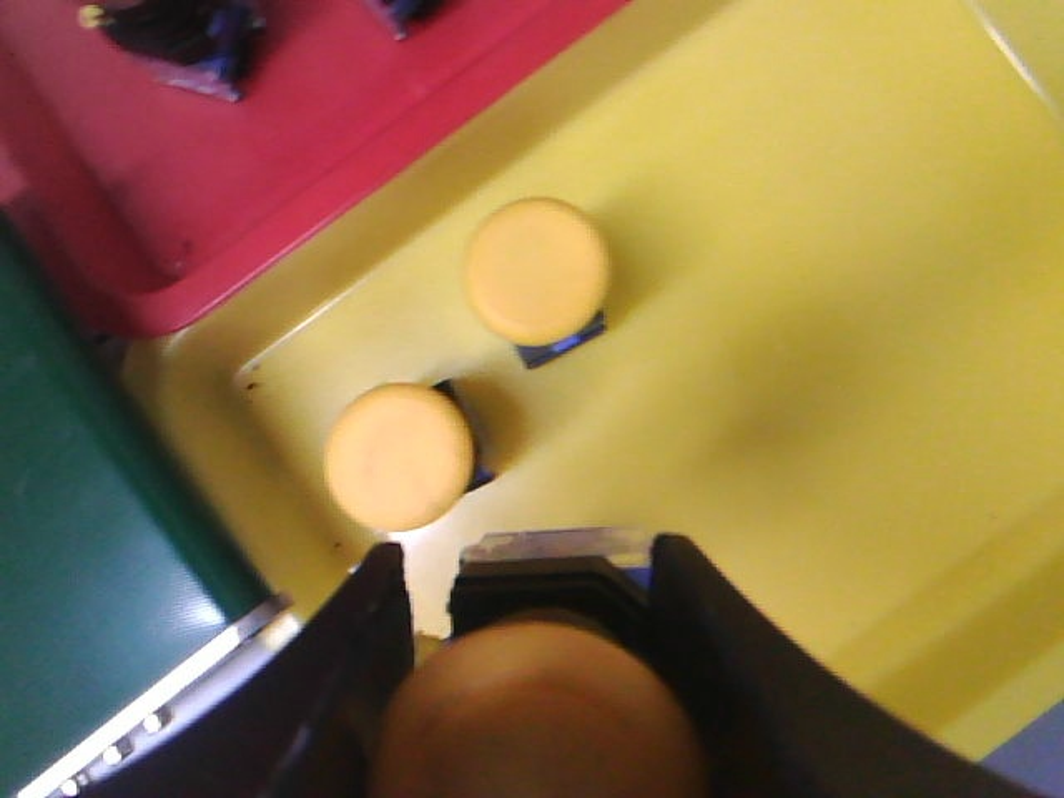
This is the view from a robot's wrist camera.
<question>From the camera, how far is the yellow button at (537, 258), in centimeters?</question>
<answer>20.9</answer>
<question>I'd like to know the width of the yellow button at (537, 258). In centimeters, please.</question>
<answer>3.7</answer>
